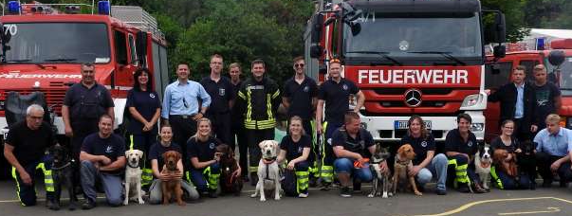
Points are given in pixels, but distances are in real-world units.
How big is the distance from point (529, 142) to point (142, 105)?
5.37 meters

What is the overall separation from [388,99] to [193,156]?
303cm

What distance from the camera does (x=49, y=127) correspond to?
8924mm

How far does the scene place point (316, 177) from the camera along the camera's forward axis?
984cm

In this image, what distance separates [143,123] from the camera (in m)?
9.52

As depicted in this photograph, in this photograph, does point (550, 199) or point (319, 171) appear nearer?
point (550, 199)

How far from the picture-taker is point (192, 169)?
9054 millimetres

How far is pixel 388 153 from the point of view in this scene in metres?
8.99

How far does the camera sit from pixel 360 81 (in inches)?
401

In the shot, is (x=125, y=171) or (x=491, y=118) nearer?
(x=125, y=171)

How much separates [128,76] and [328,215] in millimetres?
4804

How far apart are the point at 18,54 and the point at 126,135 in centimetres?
215

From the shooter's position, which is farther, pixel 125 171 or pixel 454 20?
pixel 454 20

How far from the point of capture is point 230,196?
915 centimetres

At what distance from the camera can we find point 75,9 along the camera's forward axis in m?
12.0

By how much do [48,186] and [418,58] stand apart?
17.5 feet

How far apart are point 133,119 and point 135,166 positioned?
4.26ft

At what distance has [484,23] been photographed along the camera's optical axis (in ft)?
37.1

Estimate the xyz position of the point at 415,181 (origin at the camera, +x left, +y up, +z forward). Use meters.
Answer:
(-1.72, -0.97, 9.21)

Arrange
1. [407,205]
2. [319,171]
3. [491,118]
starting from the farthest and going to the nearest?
[491,118]
[319,171]
[407,205]

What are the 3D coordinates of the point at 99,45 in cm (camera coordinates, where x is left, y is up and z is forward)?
(283, 94, 1071)

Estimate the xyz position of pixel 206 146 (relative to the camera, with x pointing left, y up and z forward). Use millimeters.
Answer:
(1029, -497, 9107)

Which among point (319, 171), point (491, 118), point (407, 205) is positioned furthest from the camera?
point (491, 118)
